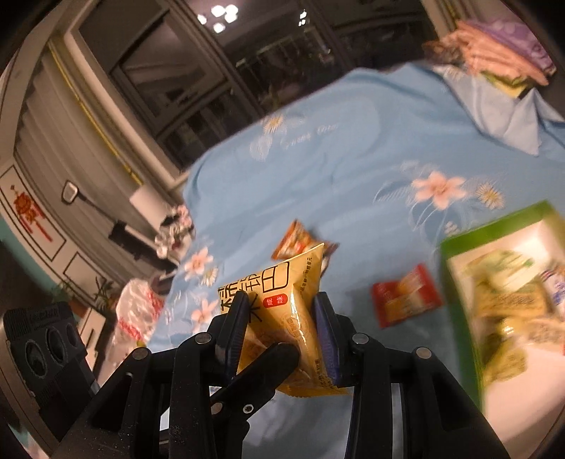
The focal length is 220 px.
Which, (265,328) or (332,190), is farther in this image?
(332,190)

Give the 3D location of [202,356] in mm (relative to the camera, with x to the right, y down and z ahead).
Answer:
(-29, 43, 70)

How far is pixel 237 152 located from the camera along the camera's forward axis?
0.611 meters

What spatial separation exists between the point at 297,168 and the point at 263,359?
533 mm

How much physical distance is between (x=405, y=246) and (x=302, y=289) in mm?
247

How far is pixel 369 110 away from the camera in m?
0.454

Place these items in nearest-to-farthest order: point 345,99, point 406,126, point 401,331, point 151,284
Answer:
point 401,331
point 406,126
point 345,99
point 151,284

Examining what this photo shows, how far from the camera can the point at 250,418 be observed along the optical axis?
0.712 ft

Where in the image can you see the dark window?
(198,81)

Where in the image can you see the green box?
(494,226)

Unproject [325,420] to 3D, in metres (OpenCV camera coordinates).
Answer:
(0.050, 0.200, 0.179)

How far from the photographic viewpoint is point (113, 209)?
123.2cm

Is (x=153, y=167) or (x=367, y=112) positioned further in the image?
(x=153, y=167)

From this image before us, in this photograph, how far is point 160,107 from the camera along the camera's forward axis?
100.1cm

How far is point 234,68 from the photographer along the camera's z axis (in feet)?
2.851

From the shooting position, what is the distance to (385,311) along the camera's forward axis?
22.8 centimetres

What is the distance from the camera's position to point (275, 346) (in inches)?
3.89

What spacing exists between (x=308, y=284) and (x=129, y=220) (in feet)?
5.380

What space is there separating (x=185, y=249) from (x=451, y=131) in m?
0.905
